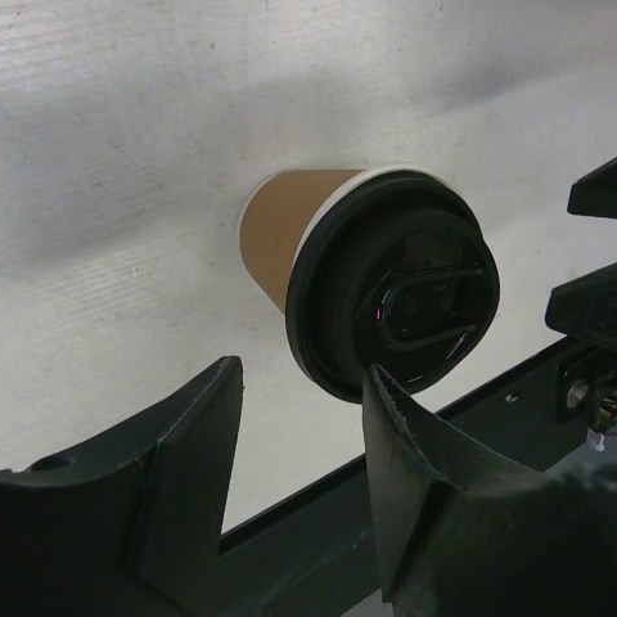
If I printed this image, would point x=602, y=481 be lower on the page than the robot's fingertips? yes
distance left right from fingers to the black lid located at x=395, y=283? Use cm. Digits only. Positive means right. 3.1
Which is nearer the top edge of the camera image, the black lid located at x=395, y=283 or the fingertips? the black lid located at x=395, y=283
